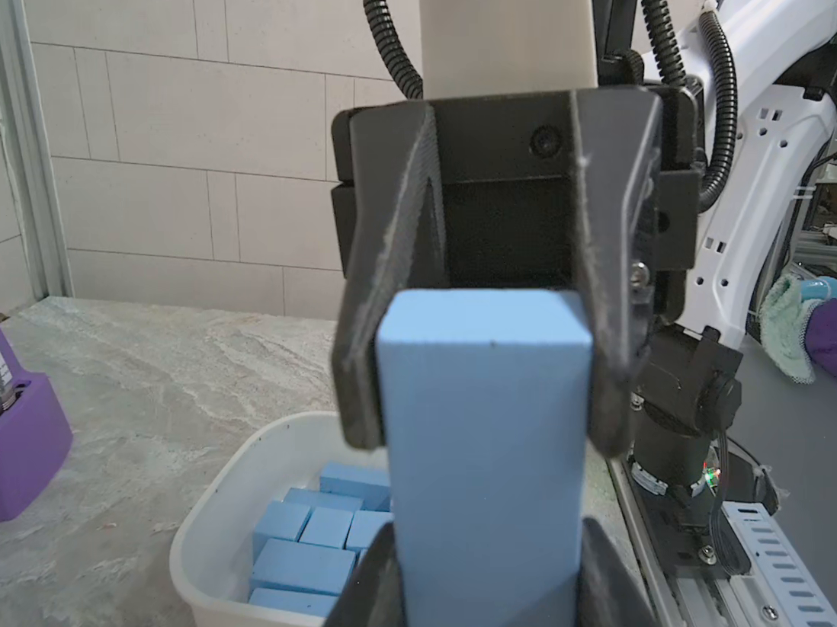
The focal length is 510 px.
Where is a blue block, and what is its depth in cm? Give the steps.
Location: (481, 353)
Opposite edges: (392, 477), (583, 477)
Span in pixels = 583 - 392 = 191 px
Actual span ≈ 2.7 cm
Distance from the camera = focal length * actual span / span in pixels = 510 * 2.7 / 191 = 7.2 cm
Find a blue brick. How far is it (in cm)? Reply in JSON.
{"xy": [349, 481], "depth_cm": 38.8}
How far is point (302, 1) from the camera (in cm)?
59.8
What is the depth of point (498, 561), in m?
0.08
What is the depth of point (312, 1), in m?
0.60
